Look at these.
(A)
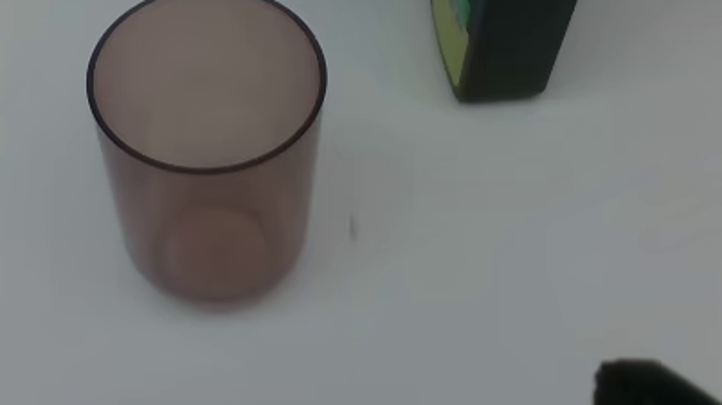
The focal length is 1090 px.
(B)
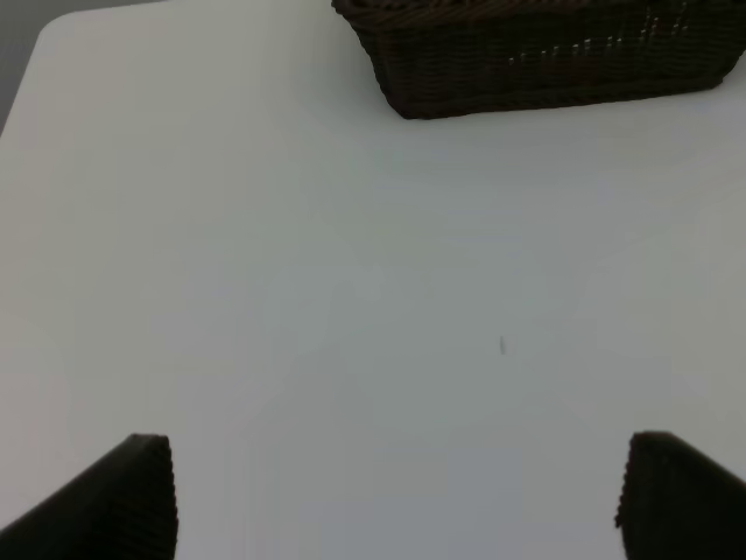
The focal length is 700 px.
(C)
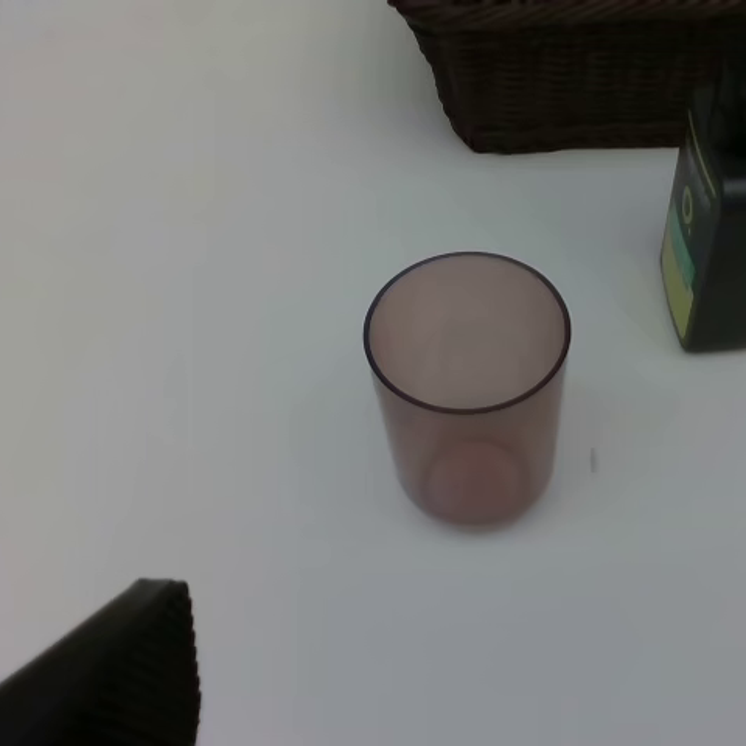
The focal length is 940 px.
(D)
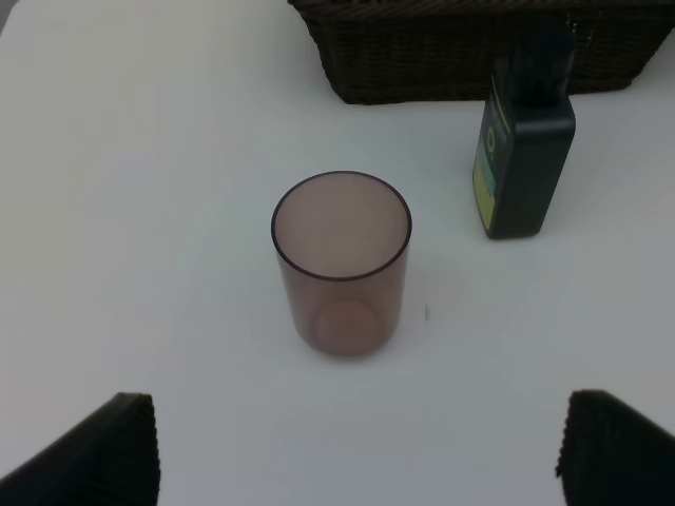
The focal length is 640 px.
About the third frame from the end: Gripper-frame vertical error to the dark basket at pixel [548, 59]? Up by 1.2 inches
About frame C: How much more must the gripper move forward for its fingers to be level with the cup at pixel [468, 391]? 9.4 inches
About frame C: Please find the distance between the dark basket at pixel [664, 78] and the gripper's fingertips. 16.2 inches
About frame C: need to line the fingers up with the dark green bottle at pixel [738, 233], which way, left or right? Right
